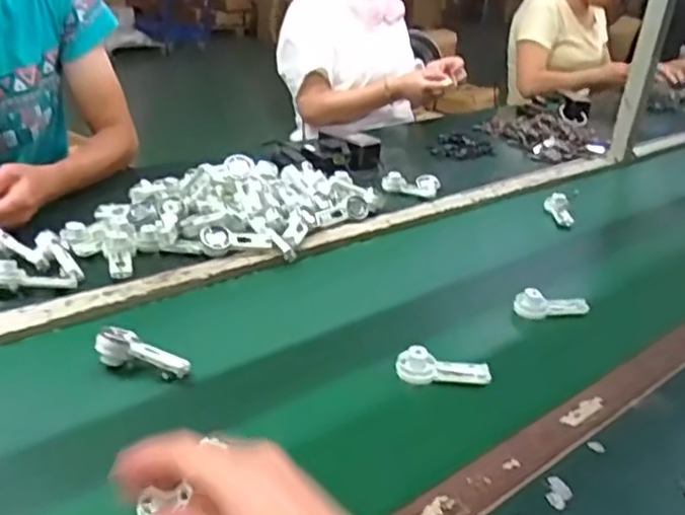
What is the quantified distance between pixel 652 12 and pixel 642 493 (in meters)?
1.034

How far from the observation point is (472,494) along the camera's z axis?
1.778 feet

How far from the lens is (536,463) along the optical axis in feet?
1.900

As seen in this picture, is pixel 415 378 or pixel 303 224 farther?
pixel 303 224

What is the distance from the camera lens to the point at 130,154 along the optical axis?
1.136 m

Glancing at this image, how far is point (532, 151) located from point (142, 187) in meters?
0.829

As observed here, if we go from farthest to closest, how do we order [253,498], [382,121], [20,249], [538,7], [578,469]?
1. [538,7]
2. [382,121]
3. [20,249]
4. [578,469]
5. [253,498]

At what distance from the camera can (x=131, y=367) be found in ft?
2.199

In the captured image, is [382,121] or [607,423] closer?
[607,423]

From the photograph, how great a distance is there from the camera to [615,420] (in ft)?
2.116

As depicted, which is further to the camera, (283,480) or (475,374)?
(475,374)

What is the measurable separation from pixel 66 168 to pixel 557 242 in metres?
0.762

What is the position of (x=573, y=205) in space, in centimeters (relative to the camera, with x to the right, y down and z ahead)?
(38.7, -8.8, 113.2)

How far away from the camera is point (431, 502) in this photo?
530mm

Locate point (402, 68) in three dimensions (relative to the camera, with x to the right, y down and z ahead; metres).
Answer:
(0.148, -0.463, 1.652)

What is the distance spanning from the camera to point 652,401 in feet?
2.193

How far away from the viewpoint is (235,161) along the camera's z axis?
37.78 inches

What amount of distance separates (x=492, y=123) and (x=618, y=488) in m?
1.132

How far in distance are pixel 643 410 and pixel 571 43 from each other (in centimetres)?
162.7

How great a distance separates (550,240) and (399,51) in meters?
0.784

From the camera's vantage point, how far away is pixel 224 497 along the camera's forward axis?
0.350 m

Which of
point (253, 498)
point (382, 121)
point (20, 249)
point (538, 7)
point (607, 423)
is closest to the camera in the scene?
point (253, 498)

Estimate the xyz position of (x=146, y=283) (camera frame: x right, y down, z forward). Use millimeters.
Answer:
(-232, 31, 798)
